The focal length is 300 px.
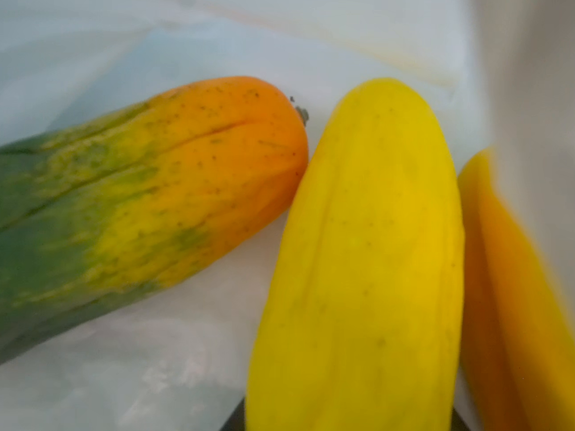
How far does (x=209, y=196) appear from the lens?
77 millimetres

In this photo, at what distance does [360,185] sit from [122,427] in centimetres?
9.9

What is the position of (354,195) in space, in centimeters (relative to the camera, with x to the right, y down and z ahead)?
(1.6, -0.4, 6.8)

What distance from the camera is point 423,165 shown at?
0.07 m

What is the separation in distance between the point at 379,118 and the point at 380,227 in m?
0.03

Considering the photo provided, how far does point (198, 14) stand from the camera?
0.15 meters

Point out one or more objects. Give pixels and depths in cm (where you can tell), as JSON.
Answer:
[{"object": "green-orange fruit", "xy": [98, 225], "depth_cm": 7.4}, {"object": "long yellow fruit", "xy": [356, 268]}, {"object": "orange fruit", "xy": [504, 313]}]

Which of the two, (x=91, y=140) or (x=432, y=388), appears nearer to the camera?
(x=432, y=388)

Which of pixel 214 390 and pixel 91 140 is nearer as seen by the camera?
pixel 91 140

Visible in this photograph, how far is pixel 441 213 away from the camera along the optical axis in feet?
0.22

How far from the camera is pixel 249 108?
0.272 ft

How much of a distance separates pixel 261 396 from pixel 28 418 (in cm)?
8.0

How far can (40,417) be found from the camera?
101 mm

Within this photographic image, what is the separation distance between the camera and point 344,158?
71 millimetres

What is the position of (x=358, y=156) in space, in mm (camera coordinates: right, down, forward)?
(18, -13, 70)

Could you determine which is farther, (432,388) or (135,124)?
(135,124)

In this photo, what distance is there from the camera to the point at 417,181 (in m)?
0.07

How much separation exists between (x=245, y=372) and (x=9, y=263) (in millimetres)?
65
